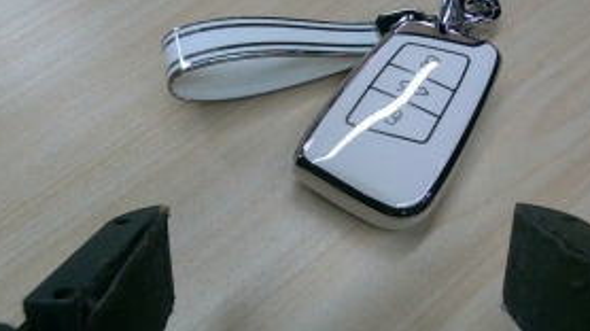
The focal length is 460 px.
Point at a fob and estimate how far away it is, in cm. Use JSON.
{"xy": [383, 141], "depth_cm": 12.5}
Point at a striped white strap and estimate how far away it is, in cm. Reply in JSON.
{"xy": [238, 56], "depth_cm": 13.5}
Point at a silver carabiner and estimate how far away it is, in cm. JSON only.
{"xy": [463, 11], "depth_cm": 16.1}
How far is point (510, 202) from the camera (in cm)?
13.4
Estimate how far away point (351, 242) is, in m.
0.131
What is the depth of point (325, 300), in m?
0.124
